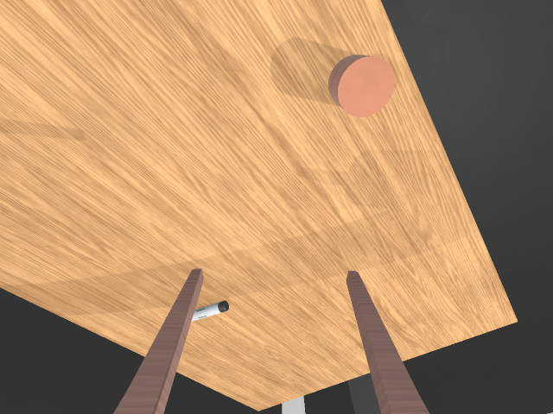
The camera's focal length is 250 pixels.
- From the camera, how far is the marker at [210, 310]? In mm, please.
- Approx. 347 mm
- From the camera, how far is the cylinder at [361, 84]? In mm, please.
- Approx. 177 mm
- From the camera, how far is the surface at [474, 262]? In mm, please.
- Approx. 323 mm
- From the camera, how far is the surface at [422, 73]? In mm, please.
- Approx. 984 mm
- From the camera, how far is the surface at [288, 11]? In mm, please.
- Approx. 182 mm
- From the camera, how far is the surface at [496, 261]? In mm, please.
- Approx. 1546 mm
